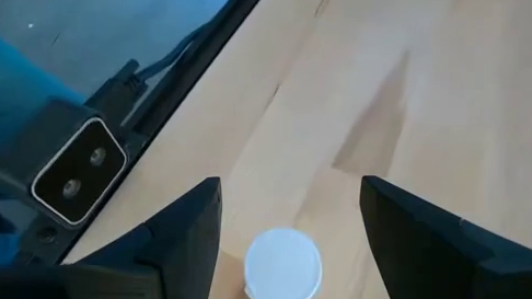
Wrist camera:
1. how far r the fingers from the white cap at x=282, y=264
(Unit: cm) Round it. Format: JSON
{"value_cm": 3}
